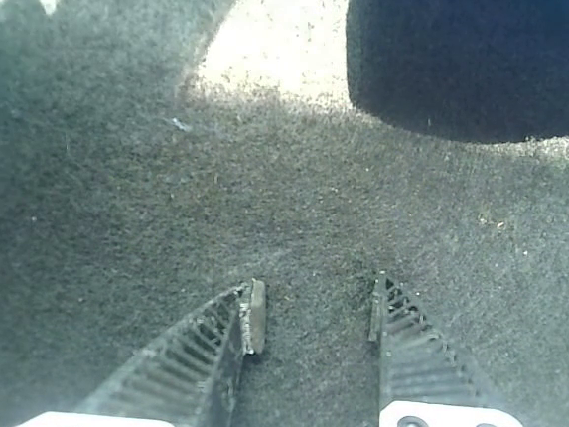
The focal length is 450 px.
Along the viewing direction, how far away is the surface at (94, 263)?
approximately 126 millimeters
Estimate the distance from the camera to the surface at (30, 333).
approximately 122 millimeters
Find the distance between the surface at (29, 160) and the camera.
approximately 126 millimeters
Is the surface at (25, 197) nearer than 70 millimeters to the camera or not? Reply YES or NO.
NO
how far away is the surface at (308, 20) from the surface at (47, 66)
approximately 78 millimeters
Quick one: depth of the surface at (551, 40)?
approximately 130 millimeters
